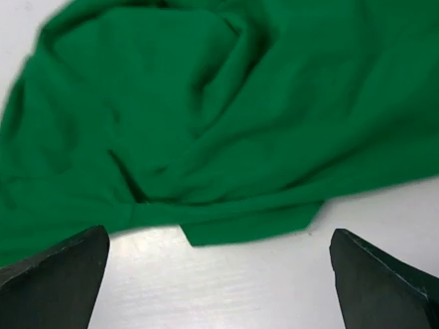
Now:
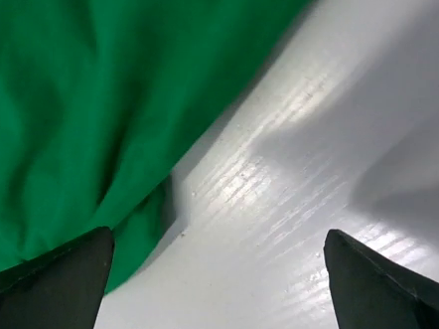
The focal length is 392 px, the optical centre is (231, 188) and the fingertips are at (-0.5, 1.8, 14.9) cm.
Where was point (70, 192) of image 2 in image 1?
[277, 166]
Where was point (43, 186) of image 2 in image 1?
[247, 150]
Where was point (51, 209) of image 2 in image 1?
[244, 167]
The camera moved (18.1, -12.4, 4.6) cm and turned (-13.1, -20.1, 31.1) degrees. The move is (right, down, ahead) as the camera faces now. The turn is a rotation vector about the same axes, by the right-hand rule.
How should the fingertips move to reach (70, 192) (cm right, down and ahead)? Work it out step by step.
Same point in image 1: (277, 166)
Lens distortion: small
Without the rotation = (277, 166) rotated by (13.1, 20.1, -31.1) degrees = (380, 5)
Parallax in x = 380 - 70 = 310 px
Pixels from centre = 380 - 231 = 149 px
Depth = (focal length · move right - pixels from centre · move ahead) / parallax = (392 · 18.1 - 149 · 4.6) / 310 = (7095.2 - 685.4) / 310 = 6409.8 / 310 = 20.7 cm
Right of the camera = (x - centre x) · depth / focal length = (70 - 231) · 20.7 / 392 = -8.5 cm
Down from the camera = (y - centre y) · depth / focal length = (192 - 188) · 20.7 / 392 = 0.2 cm
From the fingertips = (right, down, depth) - fingertips = (-8.5, 0.2, 20.7) - (-0.5, 1.8, 14.9) = (-8.0, -1.6, 5.8) cm
Would closing now pinch that exact spot? no
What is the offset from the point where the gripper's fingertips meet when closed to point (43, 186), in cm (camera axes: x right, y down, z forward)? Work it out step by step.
Same point in image 1: (247, 150)
Lens distortion: small
Without the rotation = (247, 150) rotated by (13.1, 20.1, -31.1) degrees = (339, 10)
Parallax in x = 339 - 43 = 296 px
Pixels from centre = 339 - 231 = 108 px
Depth = (focal length · move right - pixels from centre · move ahead) / parallax = (392 · 18.1 - 108 · 4.6) / 296 = (7095.2 - 496.8) / 296 = 6598.4 / 296 = 22.3 cm
Right of the camera = (x - centre x) · depth / focal length = (43 - 231) · 22.3 / 392 = -10.7 cm
Down from the camera = (y - centre y) · depth / focal length = (186 - 188) · 22.3 / 392 = -0.1 cm
From the fingertips = (right, down, depth) - fingertips = (-10.7, -0.1, 22.3) - (-0.5, 1.8, 14.9) = (-10.2, -1.9, 7.4) cm
Would closing now pinch that exact spot? no
